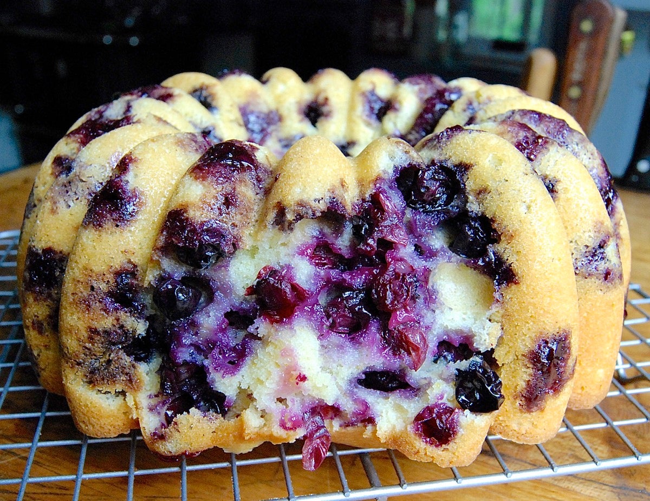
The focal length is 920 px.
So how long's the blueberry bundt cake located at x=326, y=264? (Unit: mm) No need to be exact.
about 213 mm
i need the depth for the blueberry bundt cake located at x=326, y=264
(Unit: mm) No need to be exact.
about 316 mm
